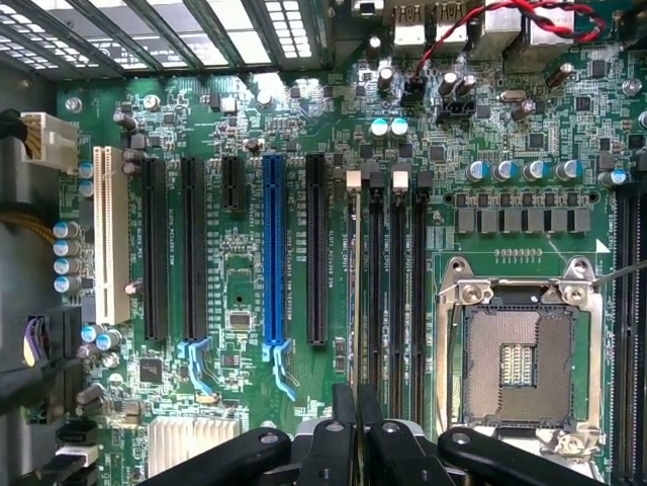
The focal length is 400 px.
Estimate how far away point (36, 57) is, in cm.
17.9
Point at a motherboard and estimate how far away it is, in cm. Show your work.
Pixel: (290, 235)
Opposite edges: (61, 267), (634, 261)
Size in pixels = sqrt((634 - 61)^2 + (267 - 261)^2) = 573 px
Physical size: about 27.6 cm
Depth = focal length * physical size / size in pixels = 400 * 27.6 / 573 = 19.3 cm
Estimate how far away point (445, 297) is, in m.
0.190
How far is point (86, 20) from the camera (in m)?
0.153
